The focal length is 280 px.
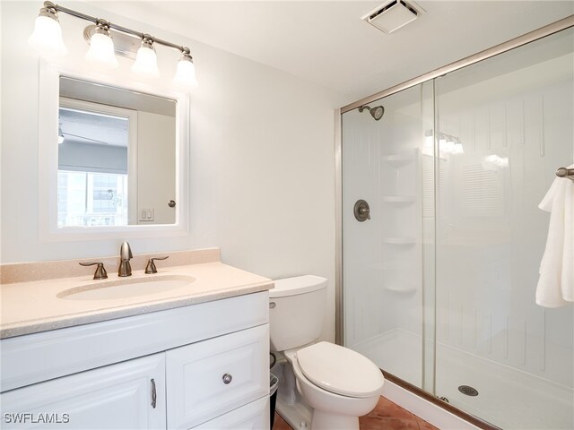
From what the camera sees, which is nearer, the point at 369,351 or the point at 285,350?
the point at 285,350

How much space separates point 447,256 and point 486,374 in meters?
0.73

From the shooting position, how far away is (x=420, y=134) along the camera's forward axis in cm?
190

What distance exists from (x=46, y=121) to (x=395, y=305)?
2273 mm

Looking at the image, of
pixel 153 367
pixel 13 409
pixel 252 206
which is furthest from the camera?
pixel 252 206

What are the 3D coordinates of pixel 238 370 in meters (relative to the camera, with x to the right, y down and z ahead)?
(-0.18, 0.57, 1.03)

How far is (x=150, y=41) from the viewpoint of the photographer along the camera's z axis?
1.24 metres

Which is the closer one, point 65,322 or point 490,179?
point 65,322

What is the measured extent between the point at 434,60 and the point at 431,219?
99cm

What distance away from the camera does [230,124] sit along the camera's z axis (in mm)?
1616

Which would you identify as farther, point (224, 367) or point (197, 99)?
point (197, 99)

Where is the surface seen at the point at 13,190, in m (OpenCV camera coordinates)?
(-1.04, -0.09, 1.08)

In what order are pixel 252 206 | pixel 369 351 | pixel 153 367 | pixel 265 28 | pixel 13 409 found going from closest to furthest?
pixel 13 409, pixel 153 367, pixel 265 28, pixel 252 206, pixel 369 351

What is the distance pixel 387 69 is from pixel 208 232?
1536mm

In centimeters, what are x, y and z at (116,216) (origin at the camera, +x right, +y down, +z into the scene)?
(-78, 1, 130)

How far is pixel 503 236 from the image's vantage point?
1721mm

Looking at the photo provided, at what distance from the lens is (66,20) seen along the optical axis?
3.91ft

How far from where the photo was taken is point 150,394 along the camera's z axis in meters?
0.87

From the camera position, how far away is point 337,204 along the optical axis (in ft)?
6.97

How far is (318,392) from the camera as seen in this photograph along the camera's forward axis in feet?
4.11

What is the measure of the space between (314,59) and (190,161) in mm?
965

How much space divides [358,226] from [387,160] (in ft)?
1.74

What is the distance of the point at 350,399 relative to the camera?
1.20m
